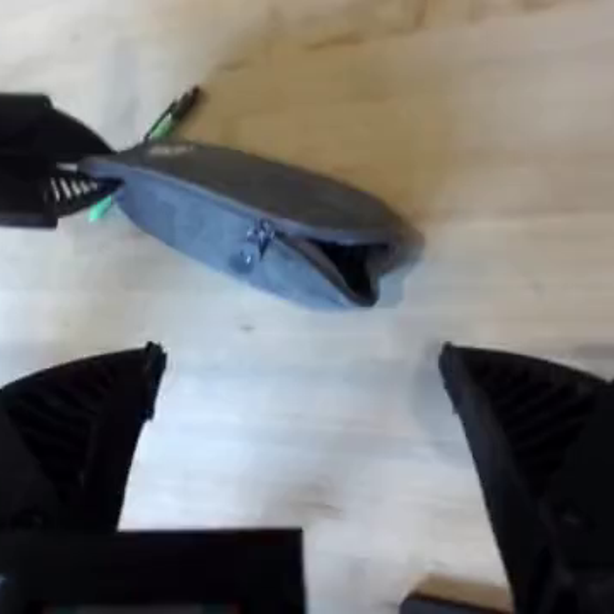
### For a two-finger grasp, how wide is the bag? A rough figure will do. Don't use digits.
Eighty-three millimetres.

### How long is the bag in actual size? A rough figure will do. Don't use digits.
Two hundred sixteen millimetres.

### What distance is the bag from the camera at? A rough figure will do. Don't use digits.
Three hundred eighty-four millimetres.

